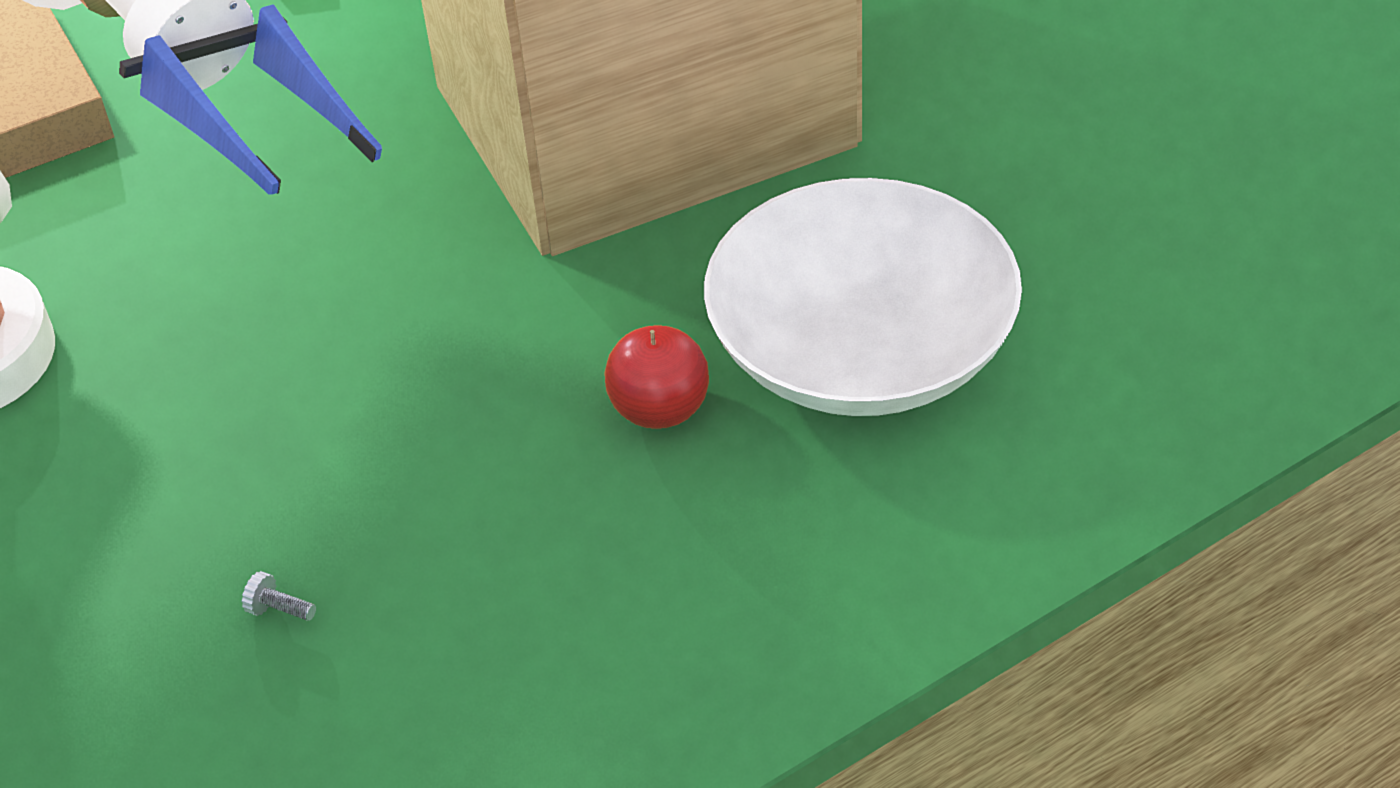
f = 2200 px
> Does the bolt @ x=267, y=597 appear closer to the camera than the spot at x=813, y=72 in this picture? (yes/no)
yes
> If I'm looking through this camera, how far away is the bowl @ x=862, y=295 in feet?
roughly 4.5ft
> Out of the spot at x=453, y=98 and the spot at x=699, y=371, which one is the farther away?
the spot at x=453, y=98
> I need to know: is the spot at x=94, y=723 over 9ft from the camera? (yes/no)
no
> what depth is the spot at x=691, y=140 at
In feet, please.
roughly 4.6ft
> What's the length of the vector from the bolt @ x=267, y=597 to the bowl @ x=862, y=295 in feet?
roughly 1.4ft
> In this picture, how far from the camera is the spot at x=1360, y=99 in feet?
roughly 4.8ft
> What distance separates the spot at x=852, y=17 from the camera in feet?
roughly 4.6ft
